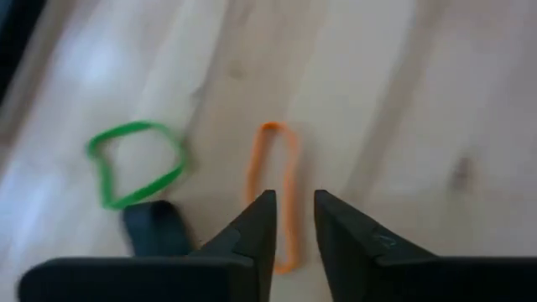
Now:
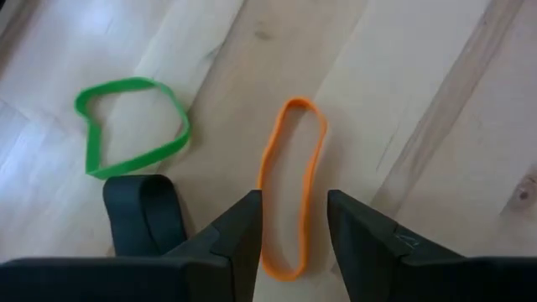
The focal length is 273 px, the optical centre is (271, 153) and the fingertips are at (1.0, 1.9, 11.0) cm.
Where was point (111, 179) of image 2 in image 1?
[128, 207]
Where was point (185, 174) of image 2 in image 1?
[185, 197]
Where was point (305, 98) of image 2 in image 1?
[276, 121]
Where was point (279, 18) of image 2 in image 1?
[247, 57]
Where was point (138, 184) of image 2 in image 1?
[148, 209]
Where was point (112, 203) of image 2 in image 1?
[130, 227]
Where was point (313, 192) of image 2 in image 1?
[293, 197]
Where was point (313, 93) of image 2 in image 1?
[282, 116]
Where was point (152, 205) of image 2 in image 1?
[160, 225]
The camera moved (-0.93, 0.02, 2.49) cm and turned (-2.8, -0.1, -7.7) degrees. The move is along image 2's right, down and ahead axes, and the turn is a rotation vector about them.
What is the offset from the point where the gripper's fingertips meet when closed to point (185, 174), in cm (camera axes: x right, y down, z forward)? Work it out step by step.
Match in image 1: (185, 197)
Lens distortion: small
Without the rotation = (185, 197) rotated by (2.8, 0.1, 7.7) degrees = (182, 172)
Parallax in x = 182 - 185 = -3 px, too small to triangulate
Depth ≈ 12.9 cm
Right of the camera = (x - centre x) × depth / focal length = (185 - 271) × 12.9 / 273 = -4.1 cm
Down from the camera = (y - centre y) × depth / focal length = (174 - 153) × 12.9 / 273 = 1.0 cm
Offset = (right, down, depth) - fingertips = (-4.1, 1.0, 12.9) - (1.0, 1.9, 11.0) = (-5.1, -0.9, 1.9) cm
Between the fingers? no
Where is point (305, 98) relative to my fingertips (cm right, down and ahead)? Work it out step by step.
Match in image 1: (276, 121)
Lens distortion: small
Without the rotation = (276, 121) rotated by (2.8, 0.1, 7.7) degrees = (282, 108)
Parallax in x = 282 - 305 = -23 px
Pixels from centre = 282 - 271 = 11 px
Depth = (focal length × move right - pixels from centre × move ahead) / parallax = (273 × (-0.93) - 11 × 2.49) / (-23) = (-253.89 - 27.39) / (-23) = -281.28 / (-23) = 12.2 cm
Right of the camera = (x - centre x) × depth / focal length = (305 - 271) × 12.2 / 273 = 1.5 cm
Down from the camera = (y - centre y) × depth / focal length = (98 - 153) × 12.2 / 273 = -2.5 cm
Offset = (right, down, depth) - fingertips = (1.5, -2.5, 12.2) - (1.0, 1.9, 11.0) = (0.5, -4.4, 1.2) cm
Between the fingers? no
